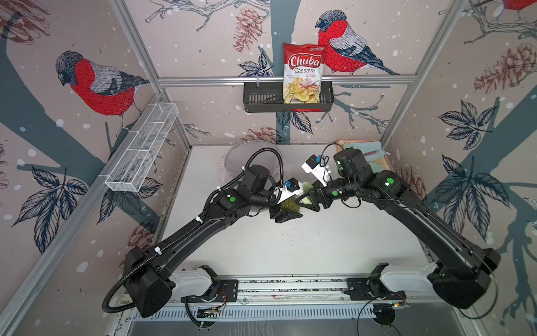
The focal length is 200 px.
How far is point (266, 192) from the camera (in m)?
0.619
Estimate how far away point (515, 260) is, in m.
0.588
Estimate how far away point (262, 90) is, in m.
0.950
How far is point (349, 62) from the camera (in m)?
0.926
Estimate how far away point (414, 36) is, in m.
0.847
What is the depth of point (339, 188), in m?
0.553
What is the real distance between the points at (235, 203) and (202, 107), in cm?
75.8
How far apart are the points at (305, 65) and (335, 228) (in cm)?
71.9
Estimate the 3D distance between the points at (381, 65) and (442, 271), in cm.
84.9
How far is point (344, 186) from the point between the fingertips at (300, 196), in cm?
15.3
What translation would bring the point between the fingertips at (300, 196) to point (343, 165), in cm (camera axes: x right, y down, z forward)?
9.4, -10.3, -13.7
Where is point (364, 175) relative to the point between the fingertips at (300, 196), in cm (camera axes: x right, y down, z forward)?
14.2, -7.8, -14.7
